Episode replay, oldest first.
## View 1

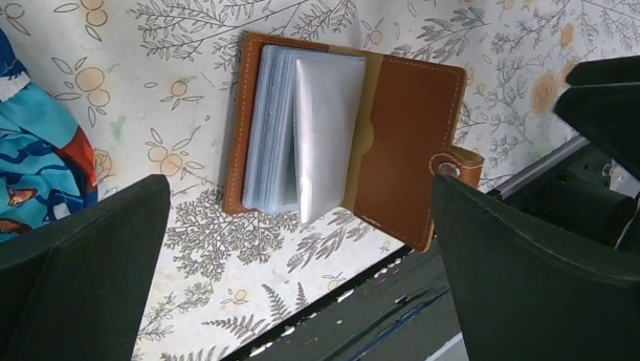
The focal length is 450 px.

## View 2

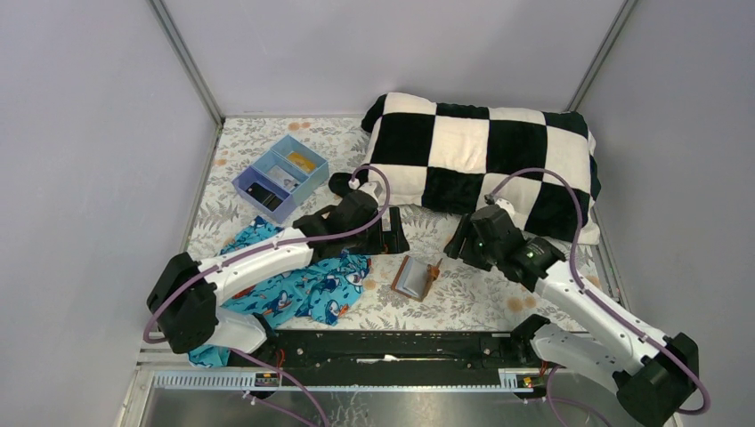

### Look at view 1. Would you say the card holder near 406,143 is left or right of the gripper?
right

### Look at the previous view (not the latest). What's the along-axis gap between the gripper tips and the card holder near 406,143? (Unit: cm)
7.3

